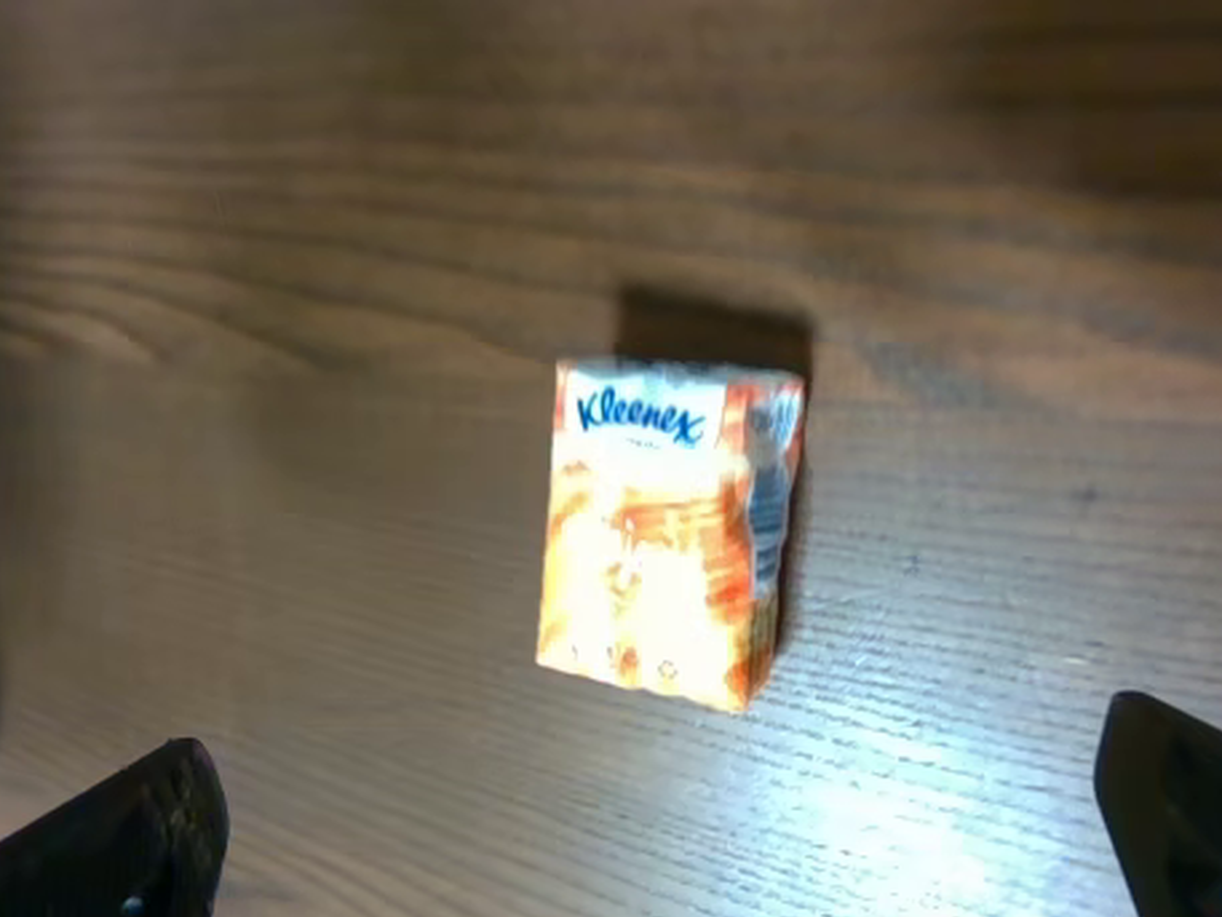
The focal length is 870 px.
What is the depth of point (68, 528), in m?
0.329
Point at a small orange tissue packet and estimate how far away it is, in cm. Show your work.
Location: (675, 431)
Edges: (659, 691), (682, 366)
Size in the image = sqrt((682 - 659)**2 + (691 - 366)**2) = 326 px
Physical size ~ 7.2 cm
Depth = focal length * physical size / size in the image = 870 * 7.2 / 326 = 19.2 cm
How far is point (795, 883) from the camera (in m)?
0.217
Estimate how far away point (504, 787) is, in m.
0.253
